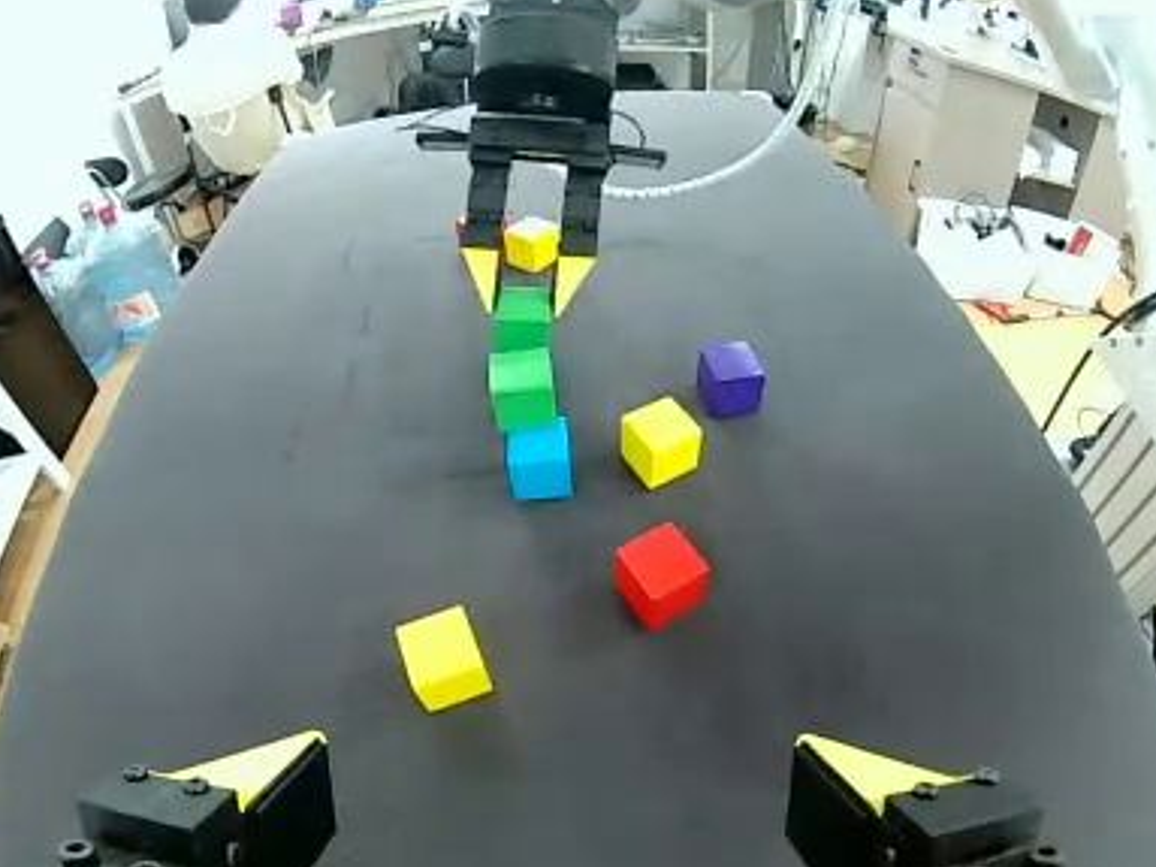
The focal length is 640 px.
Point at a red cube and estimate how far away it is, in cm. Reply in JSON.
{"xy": [662, 575], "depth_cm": 26.8}
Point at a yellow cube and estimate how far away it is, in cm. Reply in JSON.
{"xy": [442, 660], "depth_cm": 25.0}
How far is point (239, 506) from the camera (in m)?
0.34
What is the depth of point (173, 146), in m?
2.21
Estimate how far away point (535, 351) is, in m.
0.32
